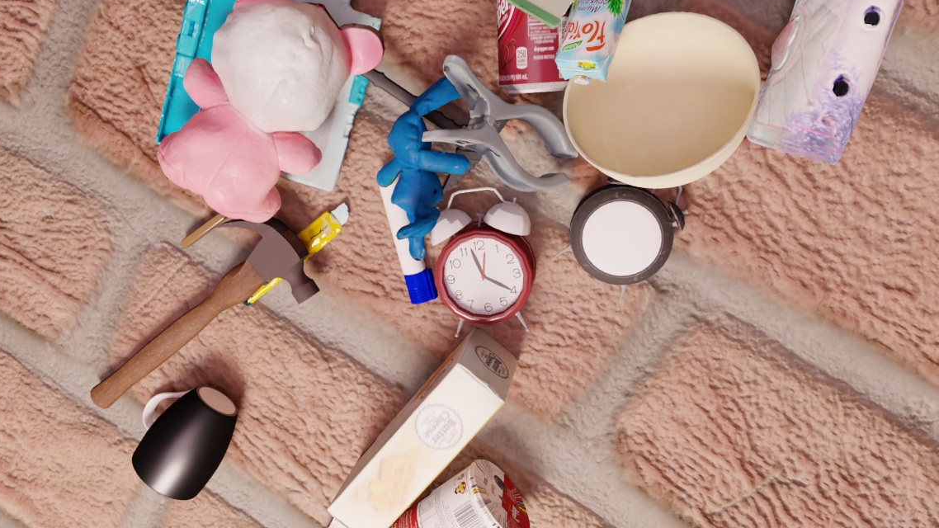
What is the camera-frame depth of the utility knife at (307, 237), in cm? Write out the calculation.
Opposite edges: (245, 301), (348, 215)
True size across the line of sight ≈ 13.9 cm
Size in the image = √((348 − 245)² + (301 − 215)²) = 134 px
Focal length ≈ 760 px
Depth = focal length × true size / size in the image = 760 × 13.9 / 134 = 78.8 cm
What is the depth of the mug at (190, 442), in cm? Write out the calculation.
Opposite edges: (202, 385), (170, 498)
True size across the line of sight ≈ 12.7 cm
Size in the image = √((202 − 170)² + (498 − 385)²) = 117 px
Depth = focal length × true size / size in the image = 760 × 12.7 / 117 = 82.5 cm
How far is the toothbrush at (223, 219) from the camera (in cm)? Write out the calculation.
Opposite edges: (180, 243), (276, 189)
True size across the line of sight ≈ 11.4 cm
Size in the image = √((276 − 180)² + (243 − 189)²) = 110 px
Depth = focal length × true size / size in the image = 760 × 11.4 / 110 = 78.8 cm
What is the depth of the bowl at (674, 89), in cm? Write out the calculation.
Opposite edges: (563, 96), (759, 94)
True size across the line of sight ≈ 16.3 cm
Size in the image = √((759 − 563)² + (96 − 94)²) = 196 px
Depth = focal length × true size / size in the image = 760 × 16.3 / 196 = 63.2 cm
